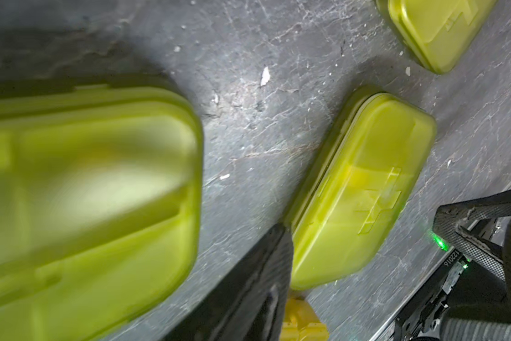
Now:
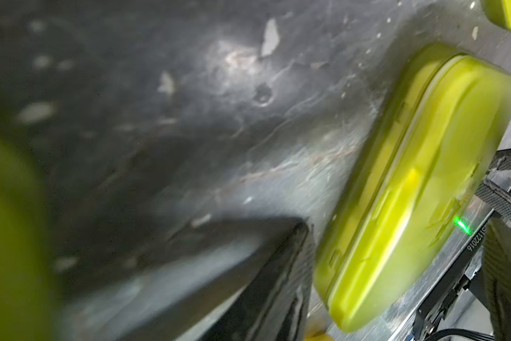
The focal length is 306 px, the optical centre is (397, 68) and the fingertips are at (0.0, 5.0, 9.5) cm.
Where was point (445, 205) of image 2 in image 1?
[373, 198]
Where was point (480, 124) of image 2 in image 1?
[393, 139]
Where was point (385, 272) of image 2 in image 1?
[323, 239]
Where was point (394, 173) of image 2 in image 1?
[333, 164]
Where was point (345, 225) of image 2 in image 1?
[302, 198]
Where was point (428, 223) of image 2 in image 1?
[358, 208]
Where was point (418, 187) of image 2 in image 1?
[348, 177]
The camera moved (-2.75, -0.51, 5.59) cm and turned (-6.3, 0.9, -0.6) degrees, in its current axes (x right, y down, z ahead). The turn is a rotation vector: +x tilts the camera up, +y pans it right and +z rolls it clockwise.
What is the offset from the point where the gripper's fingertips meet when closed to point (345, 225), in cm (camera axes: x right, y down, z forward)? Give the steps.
In image 1: (302, 198)
Lens distortion: small
With the camera's turn undone = (302, 198) rotated by (6.3, -0.9, 0.6) degrees = (299, 159)
Parallax in y = 159 − 225 = -66 px
Pixels from centre = 159 − 68 = 91 px
Depth = (focal length × move down − pixels from centre × move ahead) ÷ parallax = (306 × (-0.51) − 91 × 5.59) ÷ (-66) = (-156.06 − 508.69) ÷ (-66) = -664.75 ÷ (-66) = 10.1 cm
Right of the camera ≈ -1.7 cm
Down from the camera ≈ 4.8 cm
From the fingertips = (right, down, depth) − fingertips = (-1.7, 4.8, 10.1) − (0.0, 5.0, 9.5) = (-1.7, -0.2, 0.6) cm
If I closed now, would that point be between the fingertips? maybe
